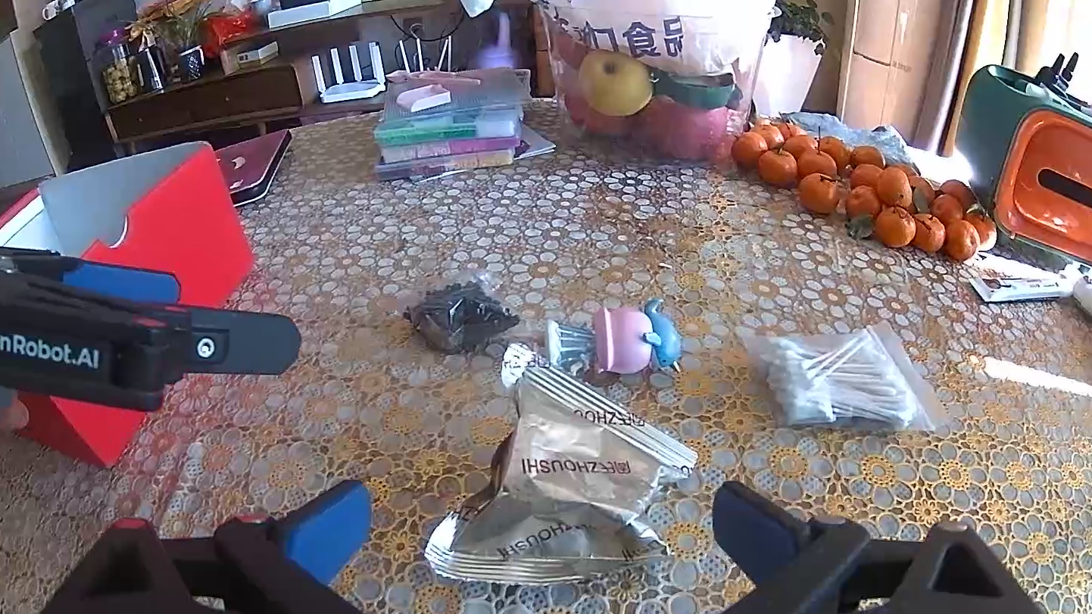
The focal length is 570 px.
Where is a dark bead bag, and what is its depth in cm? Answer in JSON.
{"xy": [460, 317], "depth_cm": 30.7}
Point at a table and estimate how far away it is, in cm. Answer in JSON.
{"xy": [747, 232], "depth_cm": 39.9}
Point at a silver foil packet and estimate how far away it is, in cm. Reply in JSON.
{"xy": [565, 490], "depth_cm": 20.6}
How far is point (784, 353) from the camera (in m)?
0.271
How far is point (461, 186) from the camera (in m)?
0.470
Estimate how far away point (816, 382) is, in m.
0.256
